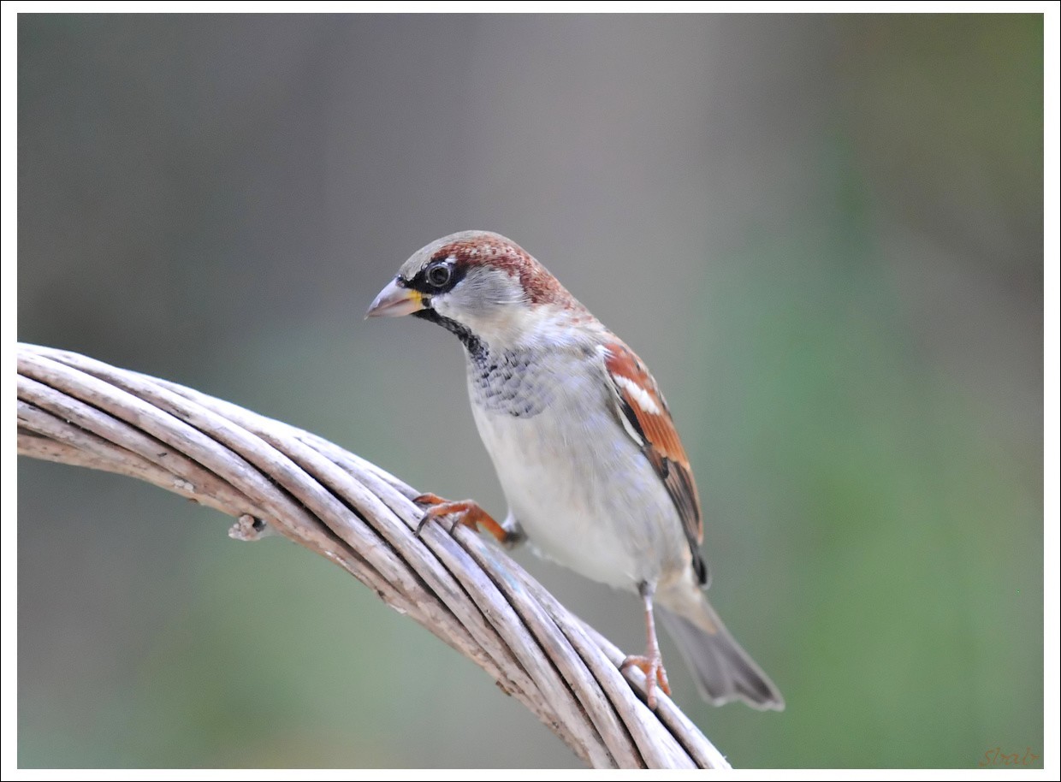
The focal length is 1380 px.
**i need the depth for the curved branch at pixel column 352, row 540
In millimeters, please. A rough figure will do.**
345

